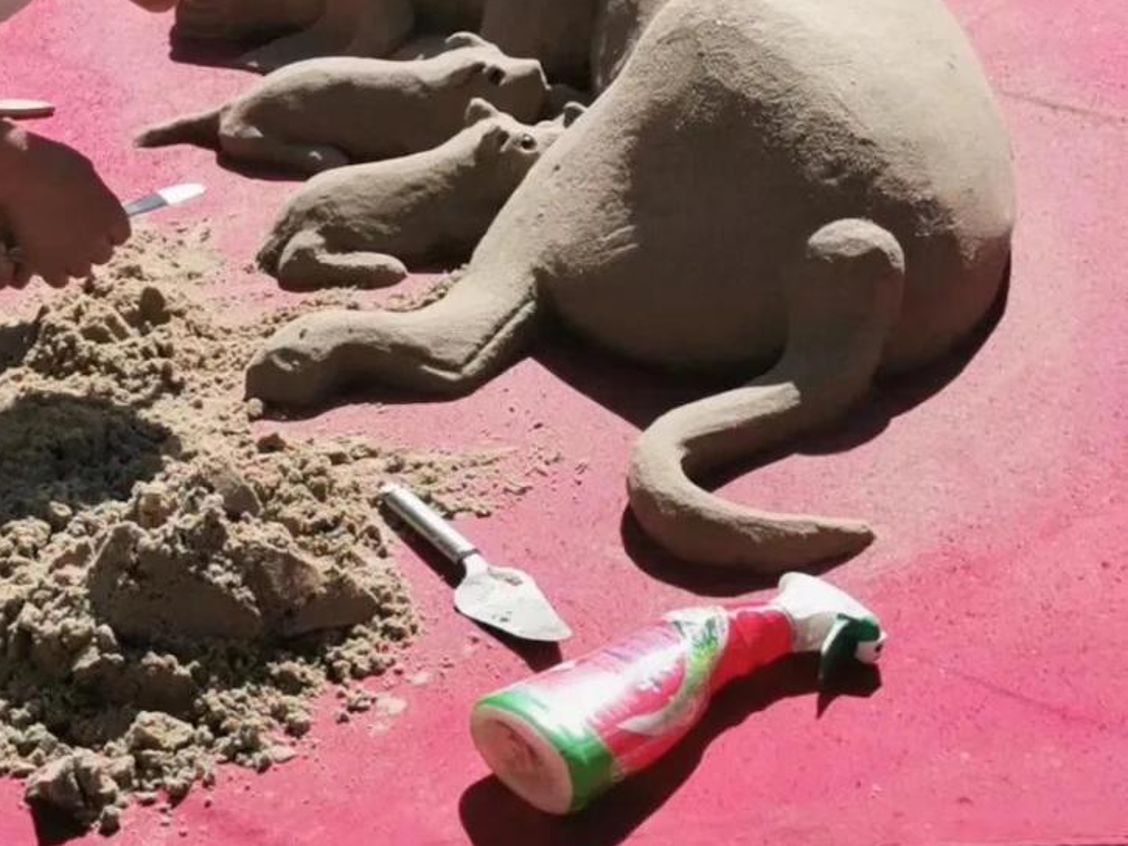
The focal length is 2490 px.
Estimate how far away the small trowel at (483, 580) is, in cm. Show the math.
Edges: (378, 503), (567, 641)
True size ≈ 28.0 cm
Apparent size = sqrt((567 - 378)^2 + (641 - 503)^2) = 234 px
Distance = focal length * true size / apparent size = 2490 * 28.0 / 234 = 297.9 cm
